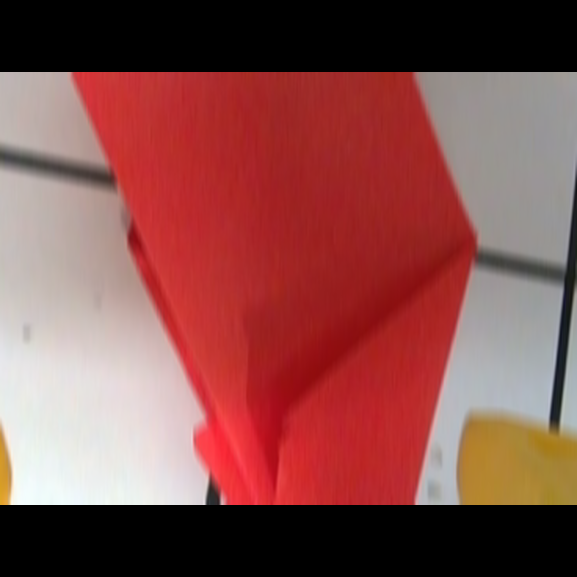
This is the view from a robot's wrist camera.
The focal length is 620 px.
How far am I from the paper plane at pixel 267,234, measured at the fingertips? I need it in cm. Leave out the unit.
6.8
